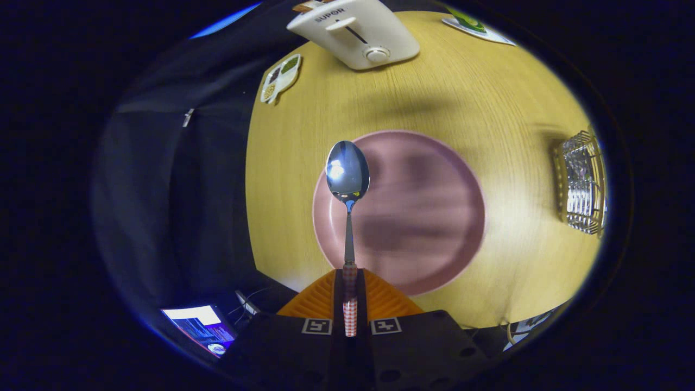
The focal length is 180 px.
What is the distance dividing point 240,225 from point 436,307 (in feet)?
2.774

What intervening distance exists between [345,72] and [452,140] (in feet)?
0.792

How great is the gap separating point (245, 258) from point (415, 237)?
0.862 meters

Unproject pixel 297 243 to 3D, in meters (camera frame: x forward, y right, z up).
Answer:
(0.326, -0.106, -0.091)

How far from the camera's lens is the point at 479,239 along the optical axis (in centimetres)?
14.2

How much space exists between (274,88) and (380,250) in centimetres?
50.9

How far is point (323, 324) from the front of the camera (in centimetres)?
6.0

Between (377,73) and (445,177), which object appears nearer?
(445,177)

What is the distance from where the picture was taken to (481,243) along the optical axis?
139 millimetres

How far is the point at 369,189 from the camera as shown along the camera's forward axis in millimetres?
228

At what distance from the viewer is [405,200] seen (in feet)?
0.666

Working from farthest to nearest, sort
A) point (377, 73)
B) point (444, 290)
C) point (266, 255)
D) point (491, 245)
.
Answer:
1. point (266, 255)
2. point (377, 73)
3. point (444, 290)
4. point (491, 245)

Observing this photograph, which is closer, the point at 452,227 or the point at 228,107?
the point at 452,227

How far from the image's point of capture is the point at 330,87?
26.2cm

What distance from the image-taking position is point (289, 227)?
33.6 centimetres

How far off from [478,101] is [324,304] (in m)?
0.270

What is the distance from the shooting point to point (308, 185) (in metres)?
0.296

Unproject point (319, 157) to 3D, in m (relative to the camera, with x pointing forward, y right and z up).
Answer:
(0.279, -0.053, 0.084)

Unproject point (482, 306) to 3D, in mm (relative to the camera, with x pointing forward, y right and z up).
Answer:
(135, 160, -147)

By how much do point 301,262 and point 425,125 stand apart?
34.0 cm

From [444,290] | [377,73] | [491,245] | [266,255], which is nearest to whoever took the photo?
[491,245]

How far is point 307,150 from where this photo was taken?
0.295m
